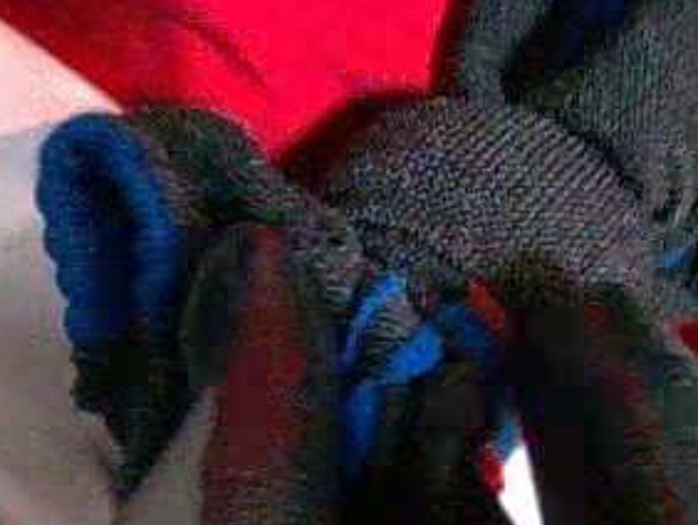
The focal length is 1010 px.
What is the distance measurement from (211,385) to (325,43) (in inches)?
2.53

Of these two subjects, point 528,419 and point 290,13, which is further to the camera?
point 290,13

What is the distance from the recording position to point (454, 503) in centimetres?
8.6

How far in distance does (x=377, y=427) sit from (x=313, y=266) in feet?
0.054

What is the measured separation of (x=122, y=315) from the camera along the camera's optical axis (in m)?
0.106

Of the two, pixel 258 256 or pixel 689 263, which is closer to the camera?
pixel 258 256

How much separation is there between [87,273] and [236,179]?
0.020 metres

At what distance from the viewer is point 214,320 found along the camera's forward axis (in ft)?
0.278

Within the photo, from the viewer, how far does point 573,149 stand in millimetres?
112

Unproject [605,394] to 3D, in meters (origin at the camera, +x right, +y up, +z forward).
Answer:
(0.020, -0.010, 0.077)

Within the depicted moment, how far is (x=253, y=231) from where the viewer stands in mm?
94

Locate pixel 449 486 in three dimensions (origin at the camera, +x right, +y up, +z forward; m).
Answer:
(0.009, -0.019, 0.087)

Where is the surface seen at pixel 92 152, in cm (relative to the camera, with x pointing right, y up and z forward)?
(-2.7, 1.2, 10.4)

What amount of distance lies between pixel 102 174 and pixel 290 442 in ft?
0.154

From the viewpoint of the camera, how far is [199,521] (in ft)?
0.207

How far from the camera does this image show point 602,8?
0.387ft

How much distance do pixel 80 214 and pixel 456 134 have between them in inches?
1.65

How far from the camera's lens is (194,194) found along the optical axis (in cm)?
10.2

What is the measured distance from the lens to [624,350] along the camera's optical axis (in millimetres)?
81

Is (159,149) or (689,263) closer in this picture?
(159,149)
